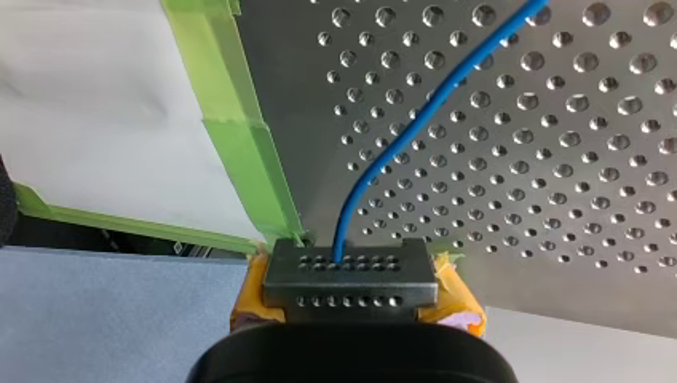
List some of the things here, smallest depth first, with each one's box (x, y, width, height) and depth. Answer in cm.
perforated metal plate: [240, 0, 437, 335]; 24.1 cm
green tape: [164, 0, 139, 239]; 24.8 cm
green tape: [426, 239, 39, 24]; 32.0 cm
white board: [0, 0, 262, 239]; 32.6 cm
white board: [485, 308, 192, 75]; 41.5 cm
green tape: [14, 182, 243, 70]; 47.4 cm

